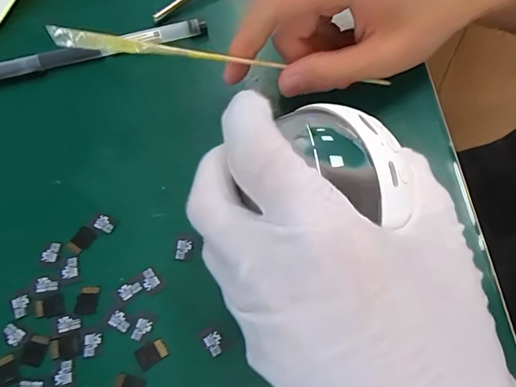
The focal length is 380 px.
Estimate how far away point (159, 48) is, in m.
0.20
